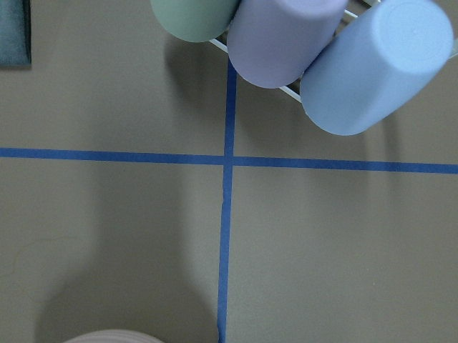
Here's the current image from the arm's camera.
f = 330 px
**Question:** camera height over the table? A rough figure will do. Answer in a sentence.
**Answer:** The lens's height over the table is 356 mm.

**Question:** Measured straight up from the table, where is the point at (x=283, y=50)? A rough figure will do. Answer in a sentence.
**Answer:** Measured up from the table, the point at (x=283, y=50) is at 118 mm.

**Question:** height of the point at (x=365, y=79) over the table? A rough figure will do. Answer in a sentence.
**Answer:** Measured up from the table, the point at (x=365, y=79) is at 142 mm.

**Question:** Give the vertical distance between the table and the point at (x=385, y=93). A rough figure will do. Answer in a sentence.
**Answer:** Relative to the table, the height of the point at (x=385, y=93) is 140 mm.

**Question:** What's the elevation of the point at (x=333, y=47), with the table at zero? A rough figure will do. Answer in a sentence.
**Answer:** Relative to the table, the height of the point at (x=333, y=47) is 121 mm.

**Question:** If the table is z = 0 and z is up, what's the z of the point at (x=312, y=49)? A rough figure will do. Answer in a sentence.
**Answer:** The point at (x=312, y=49) is 119 mm above the table.

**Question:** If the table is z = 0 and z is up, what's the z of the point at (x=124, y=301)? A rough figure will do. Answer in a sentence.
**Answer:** The point at (x=124, y=301) is 0 mm above the table.

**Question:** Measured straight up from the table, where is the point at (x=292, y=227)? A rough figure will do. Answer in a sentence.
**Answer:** The point at (x=292, y=227) is 0 mm above the table.

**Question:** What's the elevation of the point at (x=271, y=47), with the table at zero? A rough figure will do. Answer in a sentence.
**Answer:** The point at (x=271, y=47) is 117 mm above the table.

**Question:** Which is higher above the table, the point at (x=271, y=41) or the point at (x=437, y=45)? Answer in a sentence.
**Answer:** Of the point at (x=271, y=41) and the point at (x=437, y=45), the point at (x=437, y=45) is higher.

